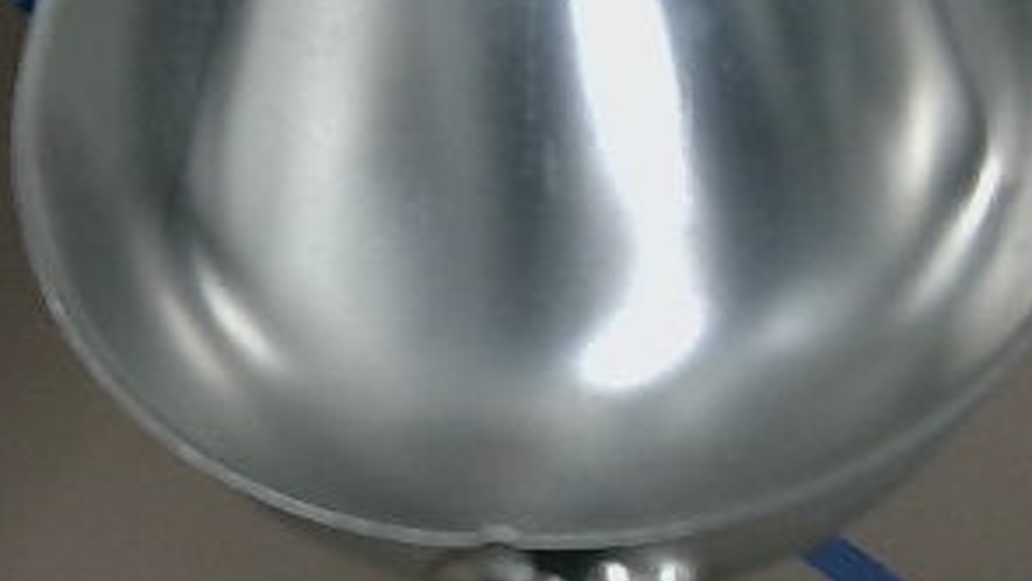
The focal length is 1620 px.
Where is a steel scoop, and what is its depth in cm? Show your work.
Location: (571, 99)
Edge pixels: (20, 108), (941, 431)
Span in pixels = sqrt((941 - 20)**2 + (431 - 108)**2) = 976 px
True span ~ 8.6 cm
Depth = focal length * true span / span in pixels = 1620 * 8.6 / 976 = 14.3 cm
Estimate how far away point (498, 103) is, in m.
0.142
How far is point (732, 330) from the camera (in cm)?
13.7
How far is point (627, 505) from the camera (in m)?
0.136
